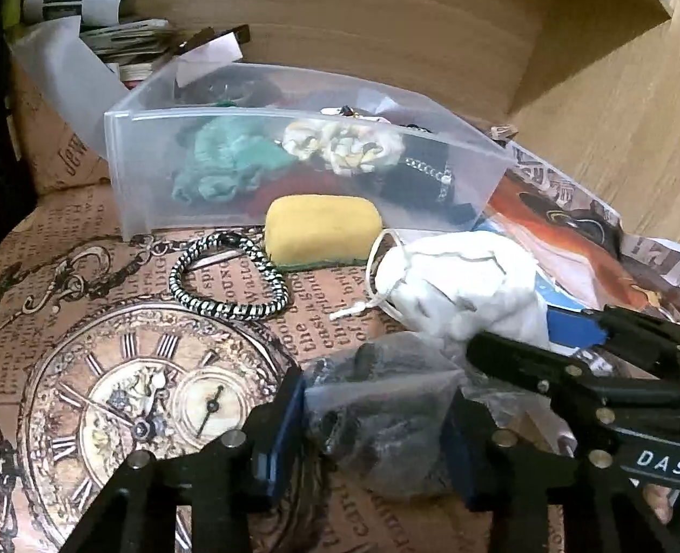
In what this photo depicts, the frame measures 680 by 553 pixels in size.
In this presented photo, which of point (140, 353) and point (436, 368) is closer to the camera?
point (436, 368)

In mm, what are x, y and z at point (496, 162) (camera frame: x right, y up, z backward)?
(106, 80, -202)

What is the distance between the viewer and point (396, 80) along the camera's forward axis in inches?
15.75

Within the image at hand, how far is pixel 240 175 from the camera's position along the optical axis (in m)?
0.168

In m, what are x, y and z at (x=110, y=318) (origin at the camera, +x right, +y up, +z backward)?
(-0.112, -0.018, -0.133)

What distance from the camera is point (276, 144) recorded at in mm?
159

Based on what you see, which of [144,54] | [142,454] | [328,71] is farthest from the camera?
[328,71]

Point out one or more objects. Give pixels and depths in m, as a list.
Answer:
- brown-sepia paper table covering (100, 375): 0.109 m
- teal-green crumpled cloth (224, 159): 0.157 m
- yellow rectangular sponge (324, 230): 0.168 m

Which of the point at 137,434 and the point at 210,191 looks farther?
the point at 210,191

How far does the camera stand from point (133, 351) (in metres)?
0.122

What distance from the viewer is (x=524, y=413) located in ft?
0.432

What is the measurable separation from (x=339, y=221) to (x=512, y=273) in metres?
0.091

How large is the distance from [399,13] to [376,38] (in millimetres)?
49

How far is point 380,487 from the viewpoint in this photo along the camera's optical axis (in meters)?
0.096

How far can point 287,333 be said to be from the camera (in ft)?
0.486

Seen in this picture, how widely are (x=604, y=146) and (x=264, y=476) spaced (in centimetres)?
48.7

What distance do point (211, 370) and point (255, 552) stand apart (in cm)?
7.4

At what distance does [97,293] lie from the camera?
0.463 ft
